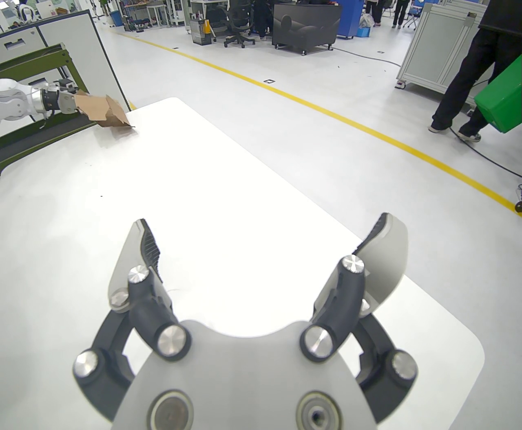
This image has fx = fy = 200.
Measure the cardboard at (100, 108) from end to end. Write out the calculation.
Physical span ≈ 18.8 cm
Edges: (76, 94), (130, 126)
Span in pixels = √((130 − 76)² + (126 − 94)²) = 63 px
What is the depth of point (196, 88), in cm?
215.3
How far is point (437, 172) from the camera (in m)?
1.343
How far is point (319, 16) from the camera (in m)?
2.246
